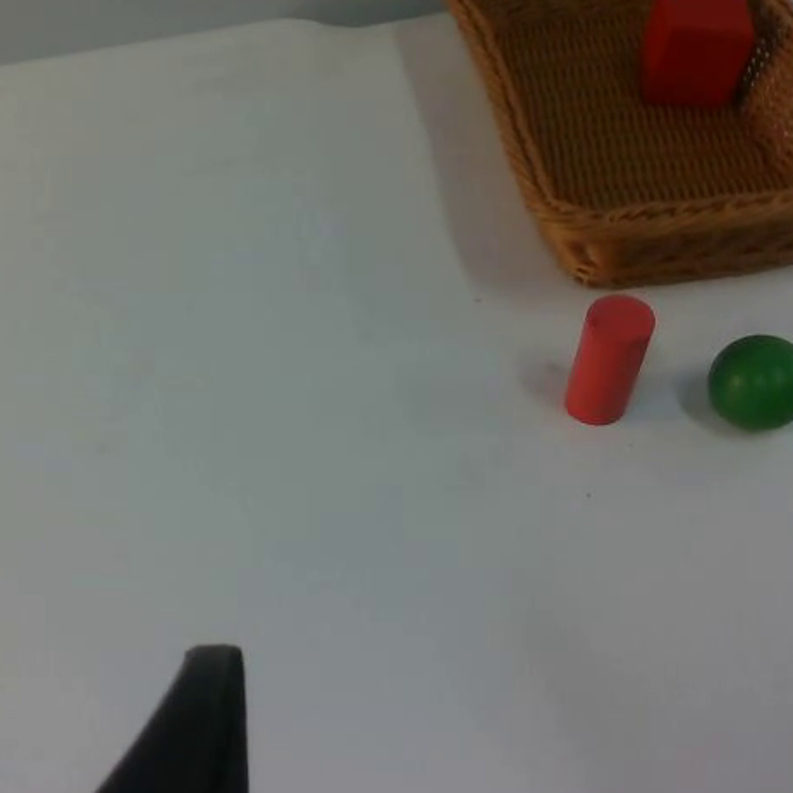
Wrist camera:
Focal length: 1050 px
Query: need width of the cylinder
Measure in meters.
Result: 0.028 metres.
Query: How much distance lies between the ball @ (759, 379) and the basket @ (678, 231), point to point, in meters?
Result: 0.093 metres.
